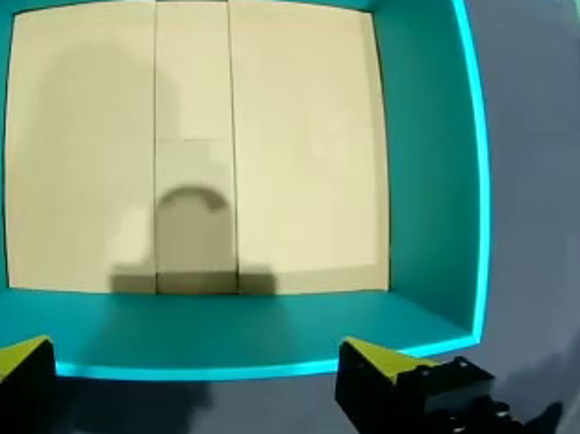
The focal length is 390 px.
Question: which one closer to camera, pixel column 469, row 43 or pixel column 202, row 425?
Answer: pixel column 469, row 43

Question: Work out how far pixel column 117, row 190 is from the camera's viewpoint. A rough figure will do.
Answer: 31 centimeters

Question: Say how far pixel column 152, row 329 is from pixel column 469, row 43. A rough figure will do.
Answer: 29 centimeters

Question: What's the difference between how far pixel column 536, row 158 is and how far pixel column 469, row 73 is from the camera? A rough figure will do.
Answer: 19 centimeters

